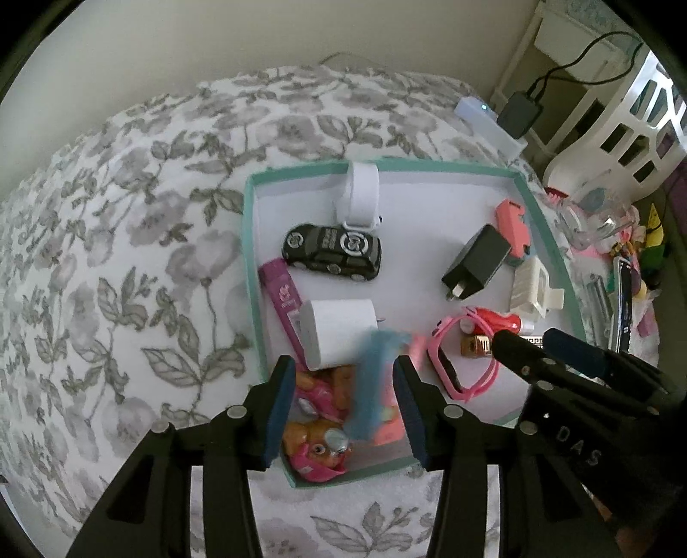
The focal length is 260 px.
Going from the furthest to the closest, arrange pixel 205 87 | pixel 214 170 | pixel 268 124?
pixel 205 87
pixel 268 124
pixel 214 170

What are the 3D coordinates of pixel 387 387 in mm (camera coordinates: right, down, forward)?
(26, 53, 142)

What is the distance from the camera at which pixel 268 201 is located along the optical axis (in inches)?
8.37

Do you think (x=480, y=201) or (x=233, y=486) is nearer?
(x=233, y=486)

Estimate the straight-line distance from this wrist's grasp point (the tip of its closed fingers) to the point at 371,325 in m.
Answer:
0.040

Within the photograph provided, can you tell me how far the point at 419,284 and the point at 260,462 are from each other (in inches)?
6.83

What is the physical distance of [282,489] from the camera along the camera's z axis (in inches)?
5.88

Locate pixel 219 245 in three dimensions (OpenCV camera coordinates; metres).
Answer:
(-0.102, -0.041, 0.201)

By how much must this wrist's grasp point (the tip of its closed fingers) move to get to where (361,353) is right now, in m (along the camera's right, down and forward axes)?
(0.012, 0.000, 0.023)

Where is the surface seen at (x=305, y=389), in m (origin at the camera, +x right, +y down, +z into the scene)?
(-0.022, 0.058, 0.152)

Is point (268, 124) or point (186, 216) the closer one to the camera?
point (186, 216)

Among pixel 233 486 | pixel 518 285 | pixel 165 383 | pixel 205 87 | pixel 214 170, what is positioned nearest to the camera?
pixel 233 486

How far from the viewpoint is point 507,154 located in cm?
28.1

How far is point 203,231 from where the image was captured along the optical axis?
0.203 metres

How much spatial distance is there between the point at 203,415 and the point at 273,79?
42.9 cm

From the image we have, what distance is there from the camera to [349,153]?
24.4 centimetres

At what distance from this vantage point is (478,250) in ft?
0.572

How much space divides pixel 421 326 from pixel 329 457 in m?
0.115

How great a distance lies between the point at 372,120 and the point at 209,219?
0.711ft

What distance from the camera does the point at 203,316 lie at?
0.183 meters

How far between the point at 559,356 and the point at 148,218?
1.194 ft

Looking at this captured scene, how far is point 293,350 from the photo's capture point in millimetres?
179

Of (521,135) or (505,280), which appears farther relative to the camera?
(521,135)

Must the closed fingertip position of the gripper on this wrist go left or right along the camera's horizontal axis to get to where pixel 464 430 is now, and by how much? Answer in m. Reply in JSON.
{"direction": "right", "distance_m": 0.037}

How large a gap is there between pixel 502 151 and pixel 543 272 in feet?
0.675

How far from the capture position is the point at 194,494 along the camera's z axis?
0.450 ft

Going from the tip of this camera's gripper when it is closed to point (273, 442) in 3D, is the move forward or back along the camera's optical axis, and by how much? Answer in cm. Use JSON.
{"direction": "back", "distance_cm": 5.8}
